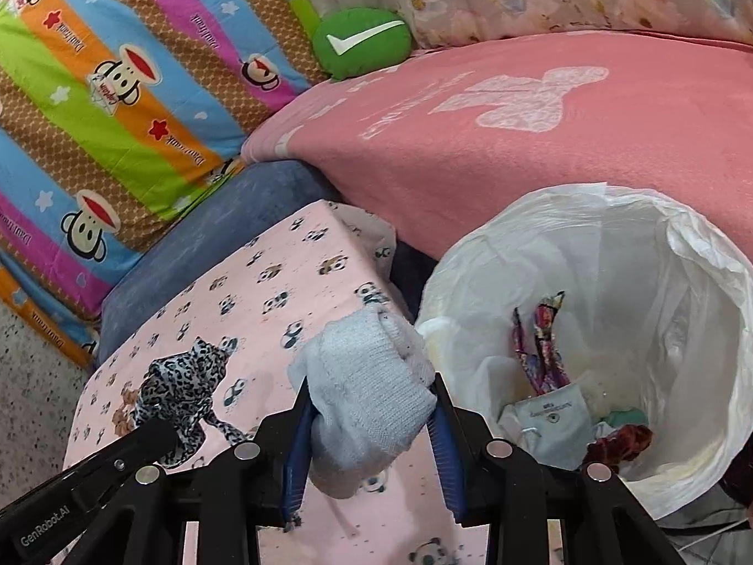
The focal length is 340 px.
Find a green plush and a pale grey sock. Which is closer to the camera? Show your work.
Green plush: at (366, 41), depth ≈ 93.2 cm
Pale grey sock: at (366, 394), depth ≈ 9.8 cm
Depths: 9.8 < 93.2
Closer to the camera: pale grey sock
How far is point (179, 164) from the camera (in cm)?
87.3
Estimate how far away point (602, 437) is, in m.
0.26
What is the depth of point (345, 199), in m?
0.74
